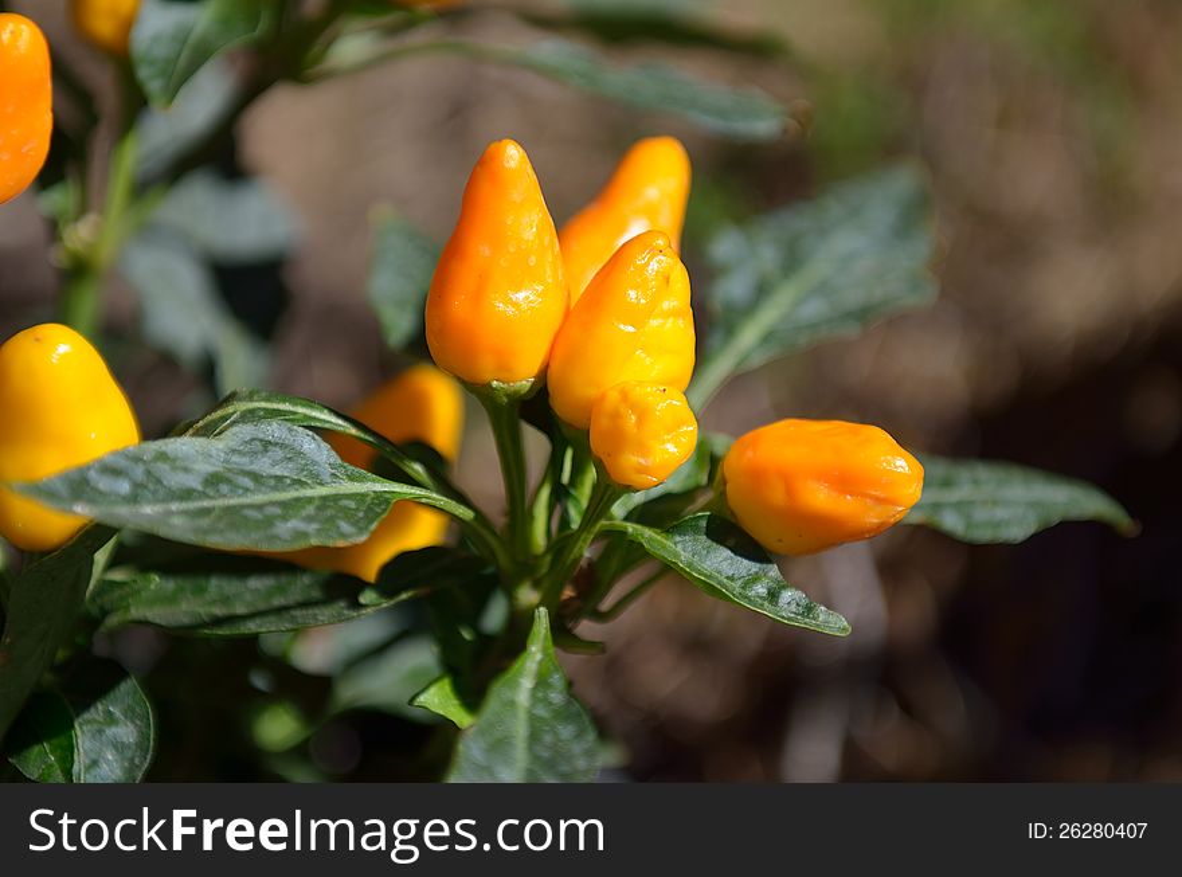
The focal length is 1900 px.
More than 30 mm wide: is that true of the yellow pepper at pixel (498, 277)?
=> no
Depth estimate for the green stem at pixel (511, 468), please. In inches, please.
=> 8.7
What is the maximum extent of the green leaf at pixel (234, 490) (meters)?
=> 0.047
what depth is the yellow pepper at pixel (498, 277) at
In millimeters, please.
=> 203
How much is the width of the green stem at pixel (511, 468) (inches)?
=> 0.1
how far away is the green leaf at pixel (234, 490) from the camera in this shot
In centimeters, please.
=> 19.4
